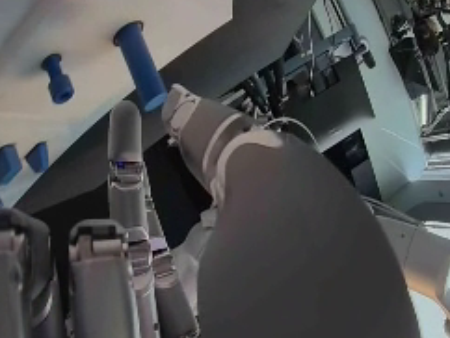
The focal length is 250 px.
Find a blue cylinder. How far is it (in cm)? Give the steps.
Position in the image: (129, 39)
Endpoints: (126, 26), (155, 109)
Size in pixels = sqrt((155 - 126)^2 + (109 - 26)^2) = 88 px
Real size ≈ 4.6 cm
Depth = focal length * real size / size in pixels = 250 * 4.6 / 88 = 13.1 cm
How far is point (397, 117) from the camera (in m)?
2.60
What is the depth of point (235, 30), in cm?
27.8
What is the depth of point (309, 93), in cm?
136.1
